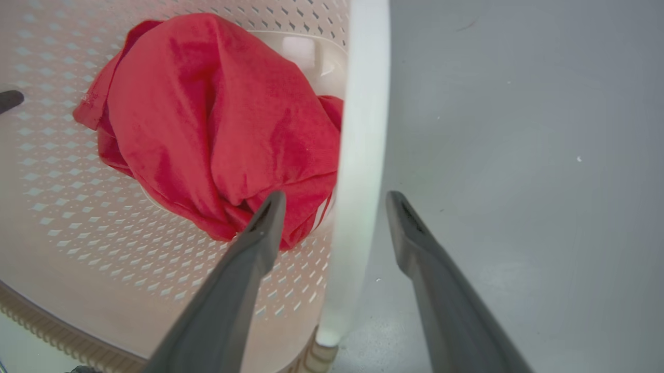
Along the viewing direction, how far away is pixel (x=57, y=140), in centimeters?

Around 22.0 centimeters.

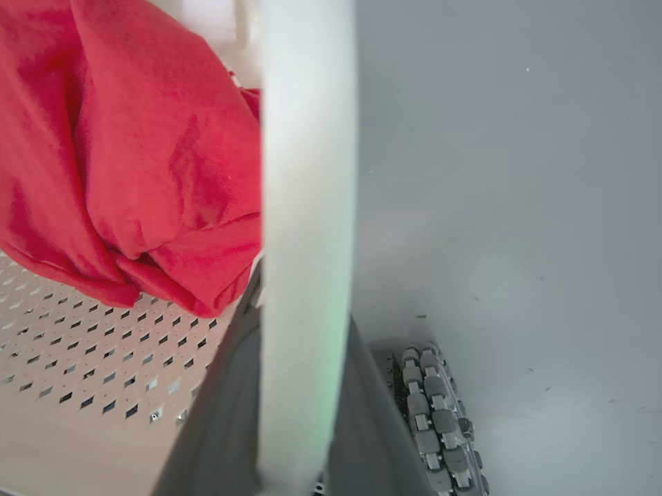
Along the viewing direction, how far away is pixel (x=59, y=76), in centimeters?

Around 15.6 centimeters.

